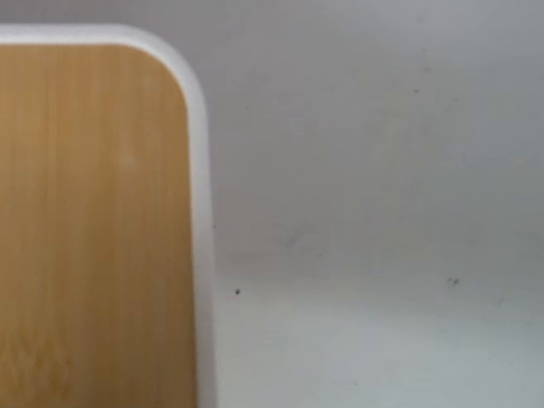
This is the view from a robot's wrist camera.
> is the surface at (294, 97) closer than 130mm to the camera
(Y/N)
N.
> Nearer to camera: the surface at (92, 34), or the surface at (328, 295)?
The surface at (92, 34).
> The surface at (393, 40) is less than 400mm from camera, true? (Y/N)
Y.
